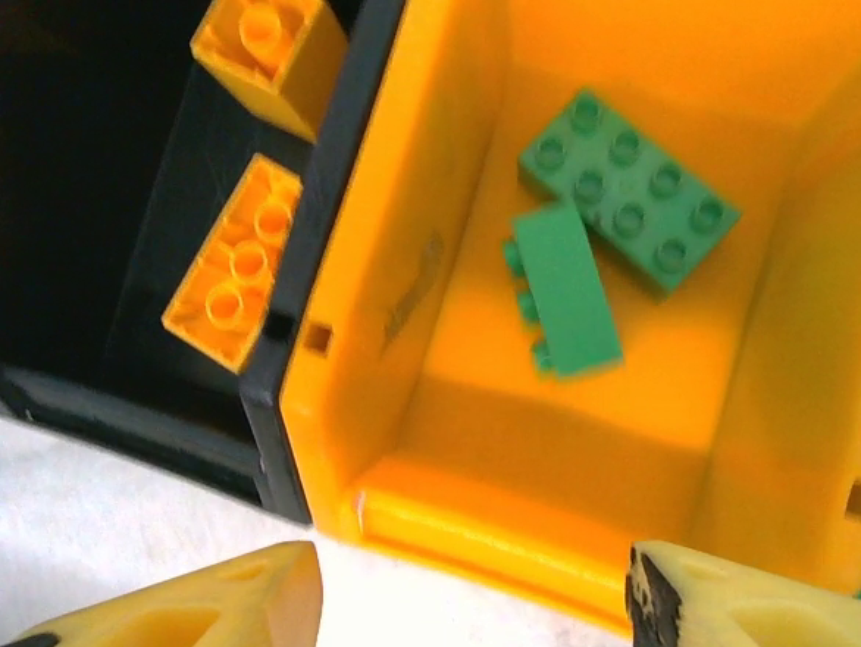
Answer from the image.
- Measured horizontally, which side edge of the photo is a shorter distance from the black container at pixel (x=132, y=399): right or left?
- Left.
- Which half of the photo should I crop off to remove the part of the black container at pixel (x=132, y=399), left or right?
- Left.
